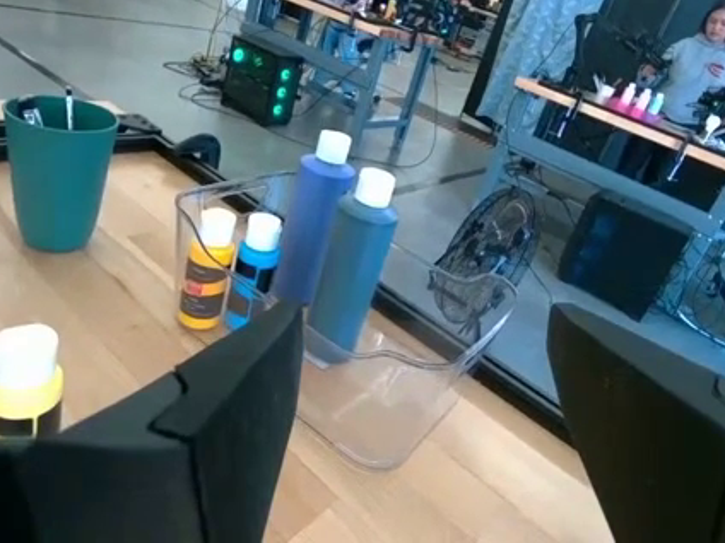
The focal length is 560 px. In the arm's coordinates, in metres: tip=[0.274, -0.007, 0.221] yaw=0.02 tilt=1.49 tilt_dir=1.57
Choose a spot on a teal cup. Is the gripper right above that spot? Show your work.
Teal cup: at (60, 168)
Spot straight below the gripper: below the picture
Offset right in the picture ≈ -0.244 m
Offset up in the picture ≈ 0.344 m
Picture right, in the arm's axes = (cos(yaw), sin(yaw)) = (cos(0.02), sin(0.02)) = (1.000, 0.020)
Picture up, in the arm's axes = (-sin(yaw), cos(yaw)) = (-0.020, 1.000)
Move = offset right × picture right + offset up × picture up = -0.244 × (1.000, 0.020) + 0.344 × (-0.020, 1.000) = (-0.251, 0.339) m
New position = tip + move = (0.274, -0.007) + (-0.251, 0.339) = (0.023, 0.332) m
Length of the move = √((-0.251)² + 0.339²) = 0.422 m
Lined up (within 0.02 m)? 0.422 ≥ 0.02, so no
